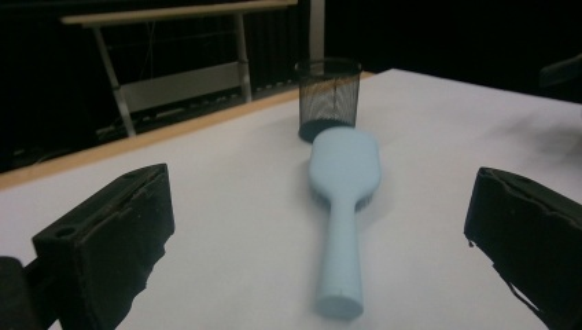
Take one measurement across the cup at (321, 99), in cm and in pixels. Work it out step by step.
Actual span: about 7.5 cm
Edge pixels: (300, 101), (358, 97)
Span in the image = sqrt((358 - 300)^2 + (101 - 97)^2) = 58 px
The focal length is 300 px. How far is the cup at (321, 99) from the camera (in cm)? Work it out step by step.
Distance from the camera = focal length * actual span / span in the image = 300 * 7.5 / 58 = 38.8 cm
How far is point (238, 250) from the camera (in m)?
0.257
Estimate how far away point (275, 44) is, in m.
2.496
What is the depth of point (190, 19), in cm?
181.0
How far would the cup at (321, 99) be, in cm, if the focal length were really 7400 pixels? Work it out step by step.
Distance from the camera = focal length * actual span / span in the image = 7400 * 7.5 / 58 = 956.9 cm
